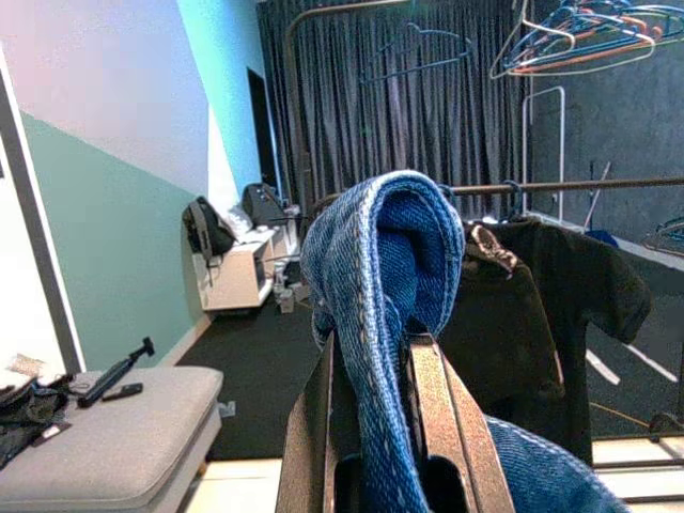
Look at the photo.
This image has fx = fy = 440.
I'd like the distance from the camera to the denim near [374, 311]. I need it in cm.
7.3 cm
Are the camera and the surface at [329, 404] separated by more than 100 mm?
No
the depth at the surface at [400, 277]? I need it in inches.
3.8 in
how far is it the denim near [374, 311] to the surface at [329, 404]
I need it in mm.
17 mm
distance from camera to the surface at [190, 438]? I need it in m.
1.085 m
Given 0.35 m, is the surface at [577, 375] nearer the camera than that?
No
